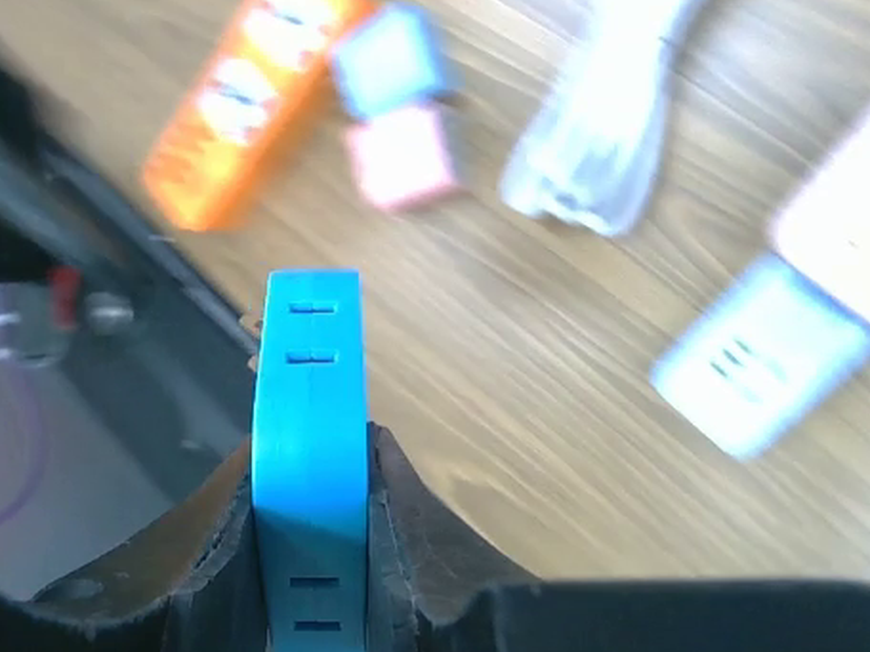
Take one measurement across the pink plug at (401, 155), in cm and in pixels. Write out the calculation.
Real span ≈ 4.5 cm
Opposite edges: (391, 111), (412, 204)
Span in the image = √((412 - 391)² + (204 - 111)²) = 95 px
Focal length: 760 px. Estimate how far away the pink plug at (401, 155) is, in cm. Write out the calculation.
Distance from the camera = focal length · real span / span in the image = 760 · 4.5 / 95 = 36.0 cm
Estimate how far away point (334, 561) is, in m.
0.112
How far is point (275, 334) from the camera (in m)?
0.125
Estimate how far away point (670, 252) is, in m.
0.321
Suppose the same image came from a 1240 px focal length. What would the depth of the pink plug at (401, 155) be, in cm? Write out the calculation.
Distance from the camera = focal length · real span / span in the image = 1240 · 4.5 / 95 = 58.7 cm
